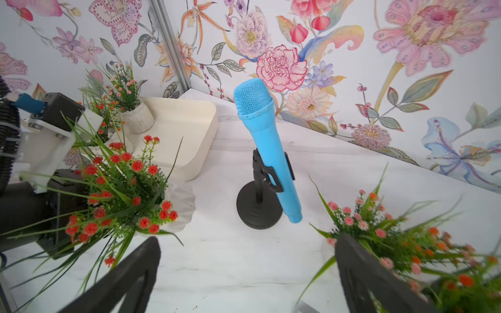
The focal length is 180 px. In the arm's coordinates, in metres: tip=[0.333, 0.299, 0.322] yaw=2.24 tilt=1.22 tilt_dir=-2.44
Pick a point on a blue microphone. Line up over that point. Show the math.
Blue microphone: at (253, 98)
Going straight down, the gripper lands at: (259, 303)
Error right in the image ≈ 0.007 m (measured parallel to the ground, though from here the point appears left of the landing spot)
Error up in the image ≈ 0.154 m
Image right, in the arm's axes = (cos(yaw), sin(yaw)) = (cos(2.24), sin(2.24)) = (-0.620, 0.784)
Image up, in the arm's axes = (-sin(yaw), cos(yaw)) = (-0.784, -0.620)
Move = error right × image right + error up × image up = 0.007 × (-0.620, 0.784) + 0.154 × (-0.784, -0.620) = (-0.125, -0.090) m
Target = tip + move = (0.333, 0.299) + (-0.125, -0.090) = (0.208, 0.209) m
Distance to move = √((-0.125)² + (-0.090)²) = 0.154 m
Lined up before moving (within 0.02 m)? 0.154 ≥ 0.02, so no
